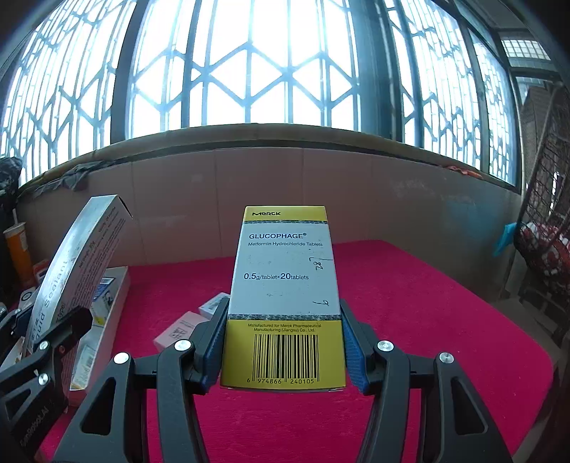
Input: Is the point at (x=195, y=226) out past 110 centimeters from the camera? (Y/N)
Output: N
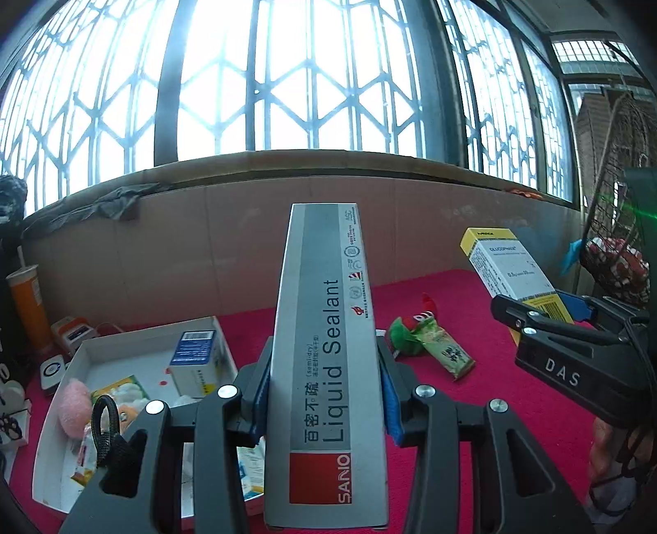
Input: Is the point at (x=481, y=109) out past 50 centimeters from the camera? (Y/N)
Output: Y
